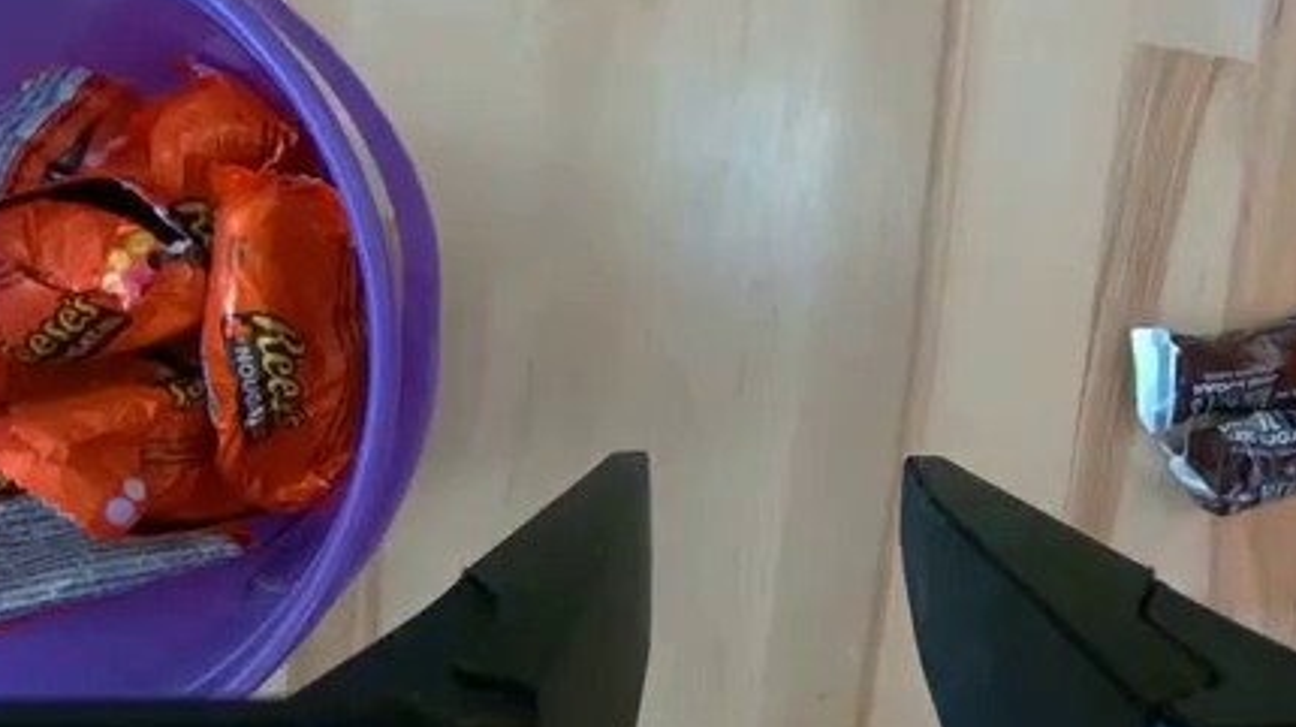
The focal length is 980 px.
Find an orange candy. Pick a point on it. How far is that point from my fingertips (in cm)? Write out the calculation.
Where the fingertips would meet: pixel (783, 496), depth ≈ 11.0 cm
Orange candy: pixel (284, 297), depth ≈ 19.1 cm
Ahead = object depth − fingertip depth = 19.1 − 11.0 = 8.1 cm
Right of the fingertips ≈ -9.0 cm
Down from the fingertips ≈ -2.5 cm
Distance = √(ahead² + right² + down²) = √(8.1² + (-9.0)² + (-2.5)²) = 12.4 cm
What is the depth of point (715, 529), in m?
0.279
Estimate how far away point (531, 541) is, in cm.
8.2
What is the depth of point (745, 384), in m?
0.278
